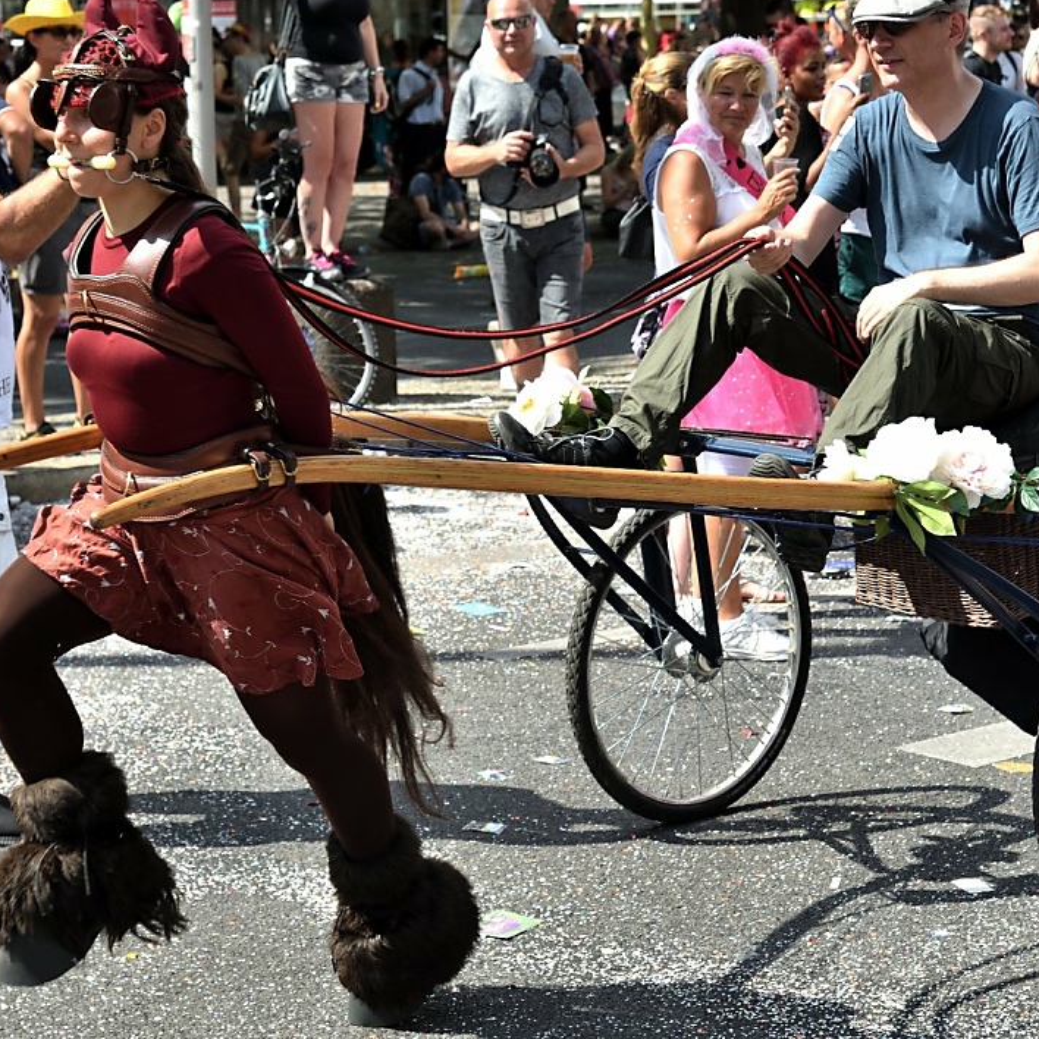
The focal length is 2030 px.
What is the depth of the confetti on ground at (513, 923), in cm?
451.2
